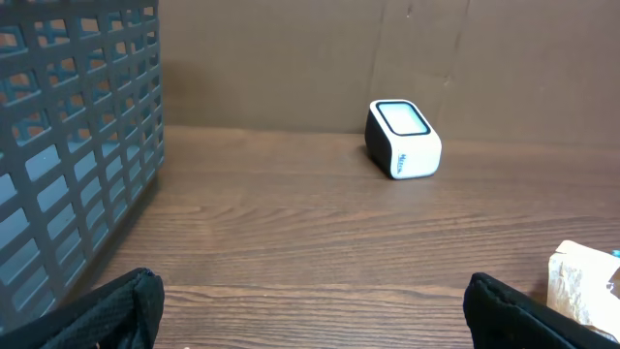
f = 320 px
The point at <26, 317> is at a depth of 18 centimetres.
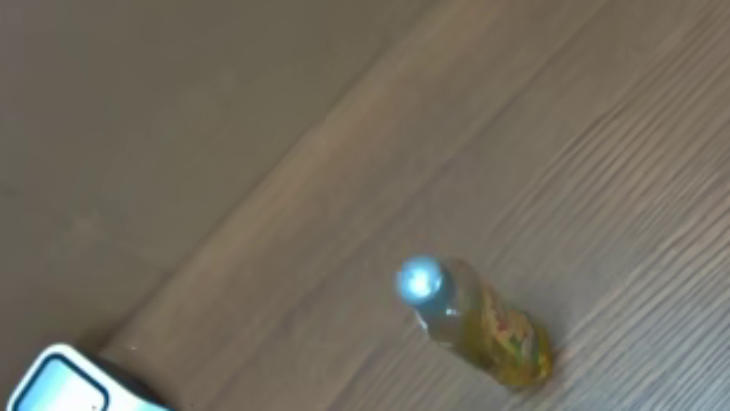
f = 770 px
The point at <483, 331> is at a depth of 48 centimetres.
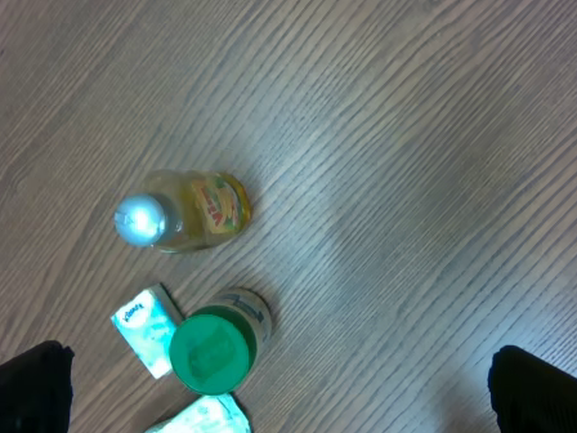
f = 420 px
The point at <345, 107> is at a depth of 37 centimetres.
